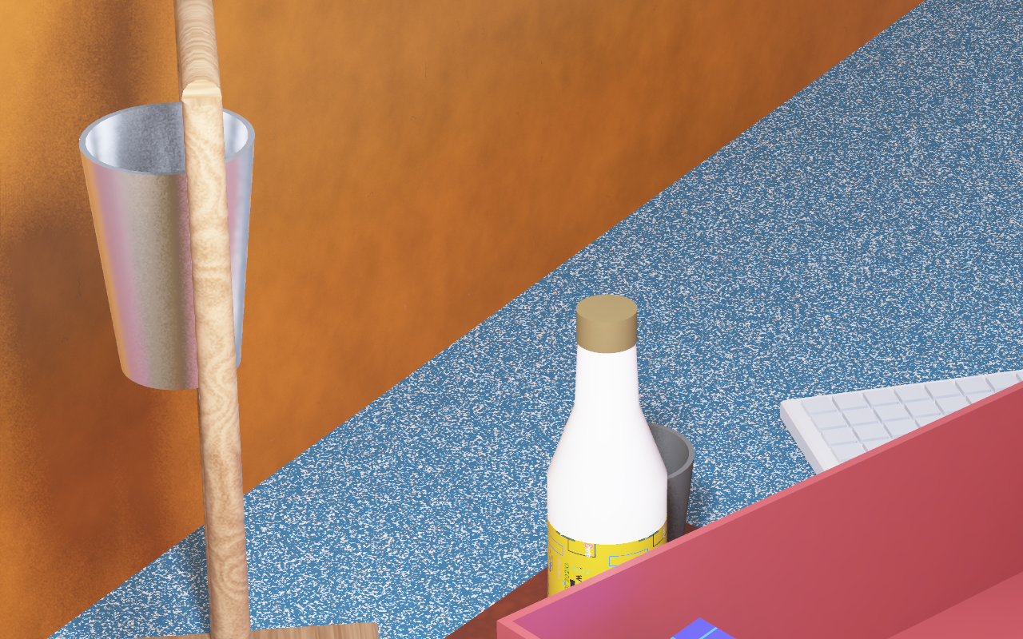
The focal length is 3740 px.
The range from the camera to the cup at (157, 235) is 165 cm.
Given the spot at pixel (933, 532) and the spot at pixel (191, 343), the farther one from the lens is the spot at pixel (933, 532).
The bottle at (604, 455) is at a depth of 184 cm.
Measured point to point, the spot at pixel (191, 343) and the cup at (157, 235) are 6 cm apart.
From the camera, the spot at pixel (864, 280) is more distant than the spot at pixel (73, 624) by 35 cm.
